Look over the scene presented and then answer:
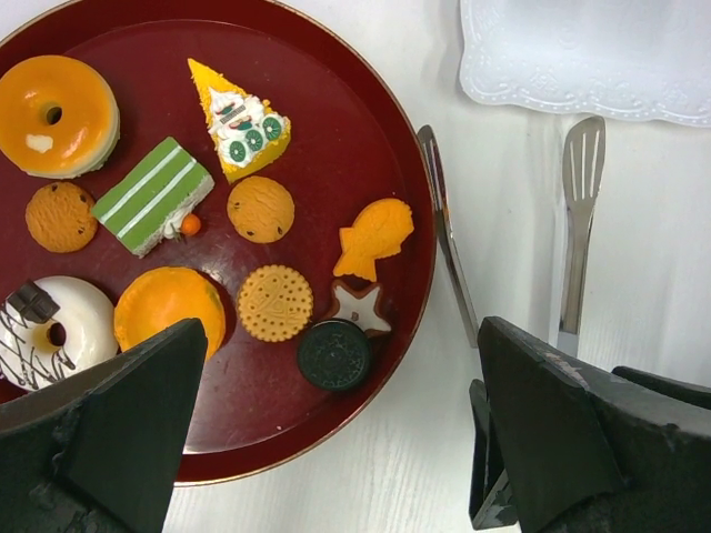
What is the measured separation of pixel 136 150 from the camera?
0.299 m

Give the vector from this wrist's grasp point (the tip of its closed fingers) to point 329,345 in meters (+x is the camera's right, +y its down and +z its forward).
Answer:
(-0.012, 0.029, 0.142)

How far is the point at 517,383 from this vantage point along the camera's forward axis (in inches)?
4.66

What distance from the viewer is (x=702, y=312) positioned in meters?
0.356

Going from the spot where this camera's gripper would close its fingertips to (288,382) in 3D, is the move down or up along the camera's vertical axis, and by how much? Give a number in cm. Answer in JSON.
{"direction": "down", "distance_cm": 5.5}

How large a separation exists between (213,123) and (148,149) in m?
0.059

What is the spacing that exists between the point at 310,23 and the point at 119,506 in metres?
0.285

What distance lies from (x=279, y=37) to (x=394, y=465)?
29.3cm

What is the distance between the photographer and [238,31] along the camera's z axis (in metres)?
0.313

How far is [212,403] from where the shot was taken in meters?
0.298

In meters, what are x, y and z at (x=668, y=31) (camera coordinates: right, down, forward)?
(0.233, -0.175, 0.359)

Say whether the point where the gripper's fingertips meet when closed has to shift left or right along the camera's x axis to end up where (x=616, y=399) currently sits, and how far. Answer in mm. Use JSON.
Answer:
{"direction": "right", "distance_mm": 50}

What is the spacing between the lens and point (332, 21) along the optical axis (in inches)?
12.82

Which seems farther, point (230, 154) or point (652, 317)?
point (652, 317)

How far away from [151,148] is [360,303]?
0.165 metres

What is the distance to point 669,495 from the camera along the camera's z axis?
64 mm

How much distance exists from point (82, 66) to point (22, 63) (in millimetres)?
32

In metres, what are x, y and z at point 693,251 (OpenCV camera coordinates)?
(0.251, -0.011, 0.357)

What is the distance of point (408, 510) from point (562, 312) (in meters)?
0.172

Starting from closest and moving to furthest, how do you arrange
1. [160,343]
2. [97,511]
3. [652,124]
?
1. [97,511]
2. [160,343]
3. [652,124]

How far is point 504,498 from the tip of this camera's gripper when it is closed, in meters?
0.125

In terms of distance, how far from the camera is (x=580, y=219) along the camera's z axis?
0.345 m

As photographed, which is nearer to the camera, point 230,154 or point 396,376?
point 230,154

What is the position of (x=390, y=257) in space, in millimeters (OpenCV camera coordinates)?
(23, -6, 317)

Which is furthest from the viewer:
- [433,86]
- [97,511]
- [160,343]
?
[433,86]

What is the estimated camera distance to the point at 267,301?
29.6 centimetres

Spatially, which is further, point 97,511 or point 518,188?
point 518,188
